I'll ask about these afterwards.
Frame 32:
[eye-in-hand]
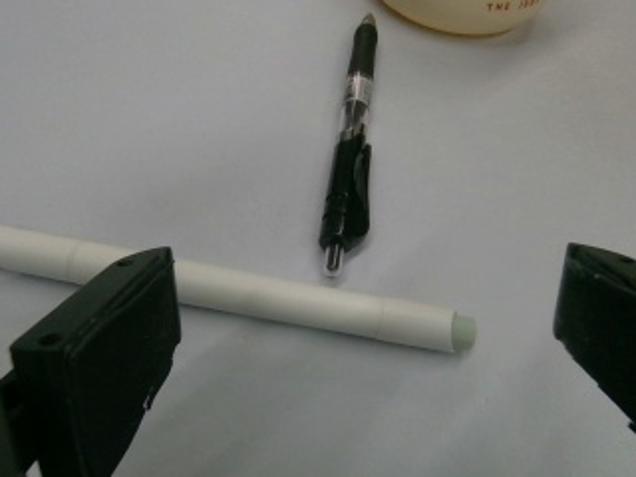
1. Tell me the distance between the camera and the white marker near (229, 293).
The distance between the lens and the white marker near (229, 293) is 12.7 cm.
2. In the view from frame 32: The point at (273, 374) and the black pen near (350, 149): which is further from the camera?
Between the black pen near (350, 149) and the point at (273, 374), the one that lies farther from the camera is the black pen near (350, 149).
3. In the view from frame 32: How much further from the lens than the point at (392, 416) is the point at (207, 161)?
Relative to the camera, the point at (207, 161) is deeper than the point at (392, 416) by 4.4 cm.
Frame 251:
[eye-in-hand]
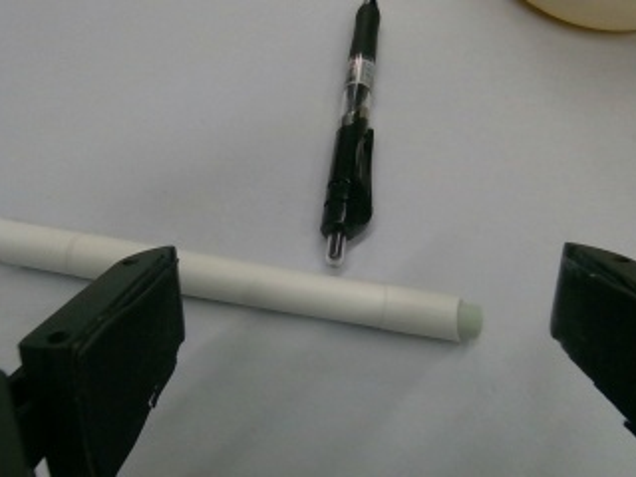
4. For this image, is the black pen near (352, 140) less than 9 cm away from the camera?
No.
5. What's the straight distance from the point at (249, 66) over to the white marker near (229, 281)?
Measured in 3D, the distance from the point at (249, 66) to the white marker near (229, 281) is 10.7 cm.
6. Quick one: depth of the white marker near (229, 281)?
Relative to the camera, the white marker near (229, 281) sits at a depth of 12.5 cm.
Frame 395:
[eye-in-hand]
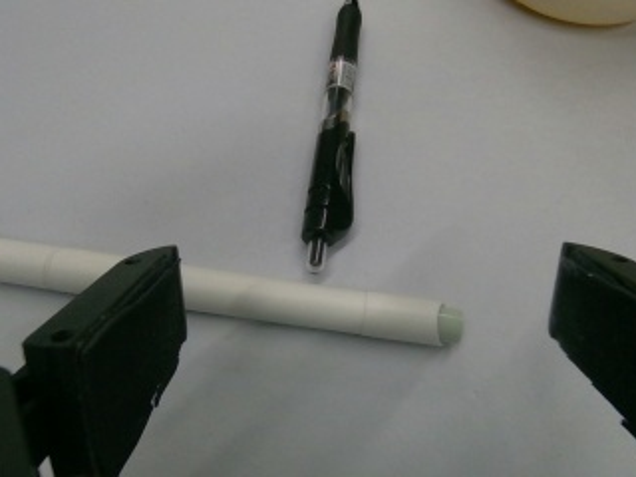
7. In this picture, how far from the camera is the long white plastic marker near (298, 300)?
The camera sees the long white plastic marker near (298, 300) at a depth of 12.3 cm.
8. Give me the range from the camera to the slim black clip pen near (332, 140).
The slim black clip pen near (332, 140) has a depth from the camera of 15.4 cm.
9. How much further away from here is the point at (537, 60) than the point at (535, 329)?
With the point at (535, 329) set to zero depth, the point at (537, 60) sits at 6.7 cm.
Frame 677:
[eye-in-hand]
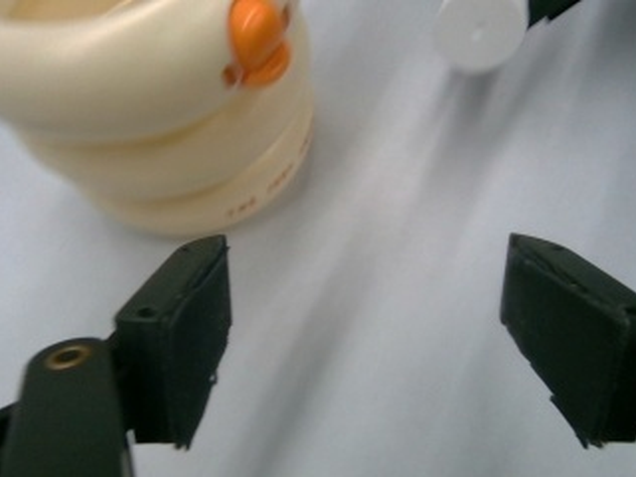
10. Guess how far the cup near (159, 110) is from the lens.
In camera coordinates, the cup near (159, 110) has a depth of 10.1 cm.
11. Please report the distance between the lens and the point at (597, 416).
Measured from the camera, the point at (597, 416) is 7.1 cm away.
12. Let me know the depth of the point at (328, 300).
From the viewpoint of this photo, the point at (328, 300) is 16.8 cm away.
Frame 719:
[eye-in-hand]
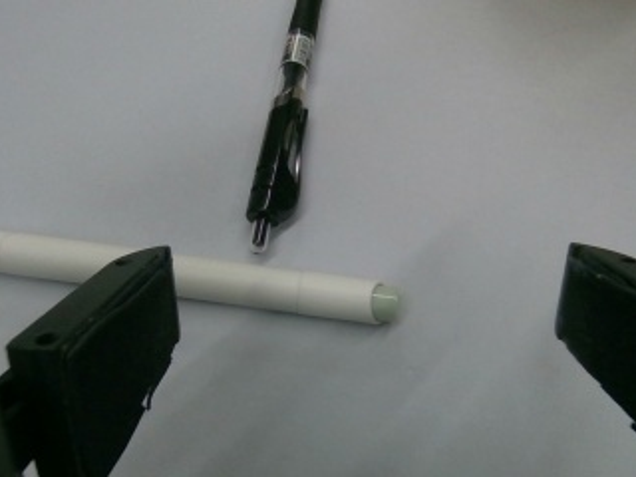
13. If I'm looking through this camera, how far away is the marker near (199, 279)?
From the viewpoint of this photo, the marker near (199, 279) is 12.7 cm away.
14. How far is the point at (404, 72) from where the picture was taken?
In this image, the depth of the point at (404, 72) is roughly 17.7 cm.
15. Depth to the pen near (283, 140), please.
The camera depth at the pen near (283, 140) is 14.8 cm.
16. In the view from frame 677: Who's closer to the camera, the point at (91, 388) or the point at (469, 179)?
When the point at (91, 388) and the point at (469, 179) are compared by distance to the camera, the closer is the point at (91, 388).
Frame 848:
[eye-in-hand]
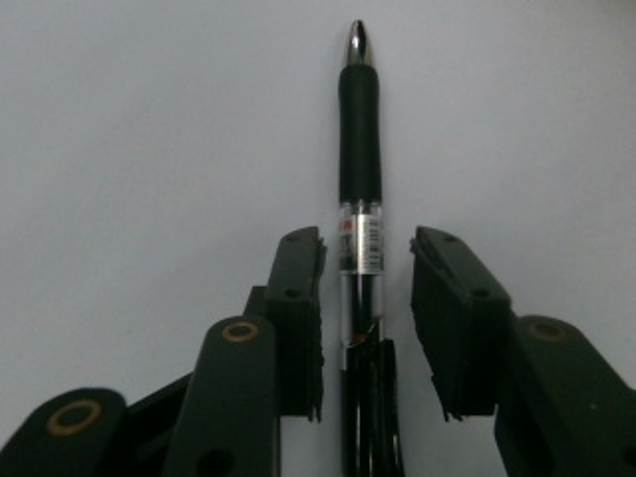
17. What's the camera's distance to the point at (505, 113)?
Relative to the camera, the point at (505, 113) sits at a depth of 12.5 cm.
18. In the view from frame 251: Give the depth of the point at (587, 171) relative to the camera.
As far as I can tell, the point at (587, 171) is 16.7 cm from the camera.
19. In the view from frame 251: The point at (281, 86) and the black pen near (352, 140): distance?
The distance from the point at (281, 86) to the black pen near (352, 140) is 4.9 cm.
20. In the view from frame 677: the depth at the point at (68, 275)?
The estimated depth of the point at (68, 275) from the camera is 17.5 cm.
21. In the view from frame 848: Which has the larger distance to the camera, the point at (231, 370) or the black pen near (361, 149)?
Looking at the point at (231, 370) and the black pen near (361, 149), the one further back is the black pen near (361, 149).
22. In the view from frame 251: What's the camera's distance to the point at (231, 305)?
The point at (231, 305) has a depth from the camera of 13.1 cm.
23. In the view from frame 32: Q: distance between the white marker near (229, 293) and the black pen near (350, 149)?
A straight line from the white marker near (229, 293) to the black pen near (350, 149) would be 7.0 cm long.
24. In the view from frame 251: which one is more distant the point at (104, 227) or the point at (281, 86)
As for the point at (104, 227) and the point at (281, 86), the farther away is the point at (281, 86).
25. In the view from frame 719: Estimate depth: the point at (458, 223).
From the lens, the point at (458, 223) is about 14.6 cm away.
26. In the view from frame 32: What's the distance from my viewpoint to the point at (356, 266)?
Seen from the camera, the point at (356, 266) lies at a depth of 14.5 cm.
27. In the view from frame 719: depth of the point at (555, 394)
The point at (555, 394) appears at a camera distance of 12.1 cm.
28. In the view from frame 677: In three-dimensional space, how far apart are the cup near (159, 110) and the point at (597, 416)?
The cup near (159, 110) and the point at (597, 416) are 10.7 cm apart.
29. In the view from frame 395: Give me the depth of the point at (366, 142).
Relative to the camera, the point at (366, 142) sits at a depth of 16.9 cm.
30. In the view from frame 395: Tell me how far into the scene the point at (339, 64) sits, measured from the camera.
The camera depth at the point at (339, 64) is 17.4 cm.
